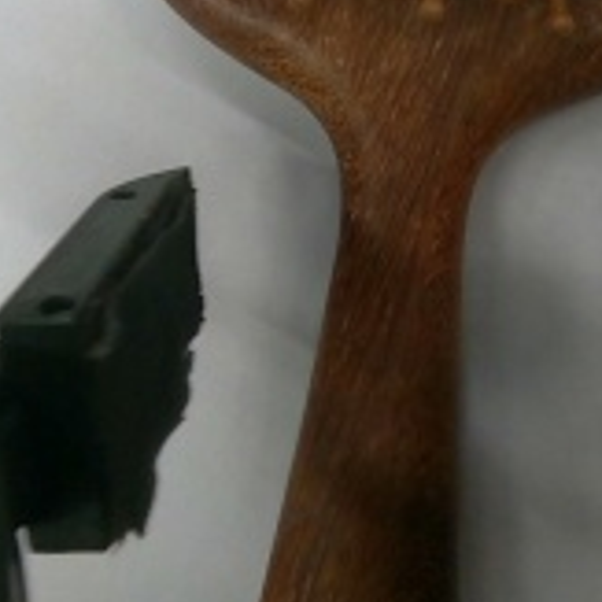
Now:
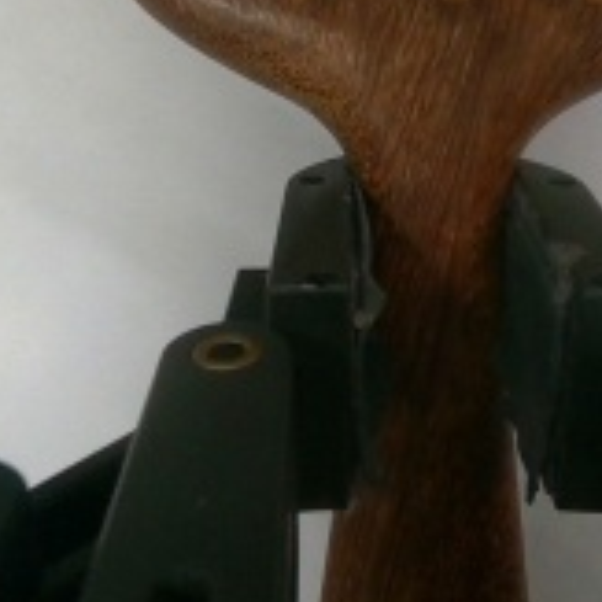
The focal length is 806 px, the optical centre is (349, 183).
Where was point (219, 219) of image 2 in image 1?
out of view
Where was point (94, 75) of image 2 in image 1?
out of view
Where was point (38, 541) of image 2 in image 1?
on the gripper
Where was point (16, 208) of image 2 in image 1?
out of view
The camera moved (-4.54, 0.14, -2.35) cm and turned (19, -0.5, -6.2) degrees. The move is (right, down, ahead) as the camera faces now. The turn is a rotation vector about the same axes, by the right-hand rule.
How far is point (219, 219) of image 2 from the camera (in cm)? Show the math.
Same point in image 1: out of view, so can't triangulate
Depth by eye ≈ 14.7 cm
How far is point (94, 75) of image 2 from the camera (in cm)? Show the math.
Same point in image 1: out of view, so can't triangulate
Depth by eye ≈ 15.6 cm
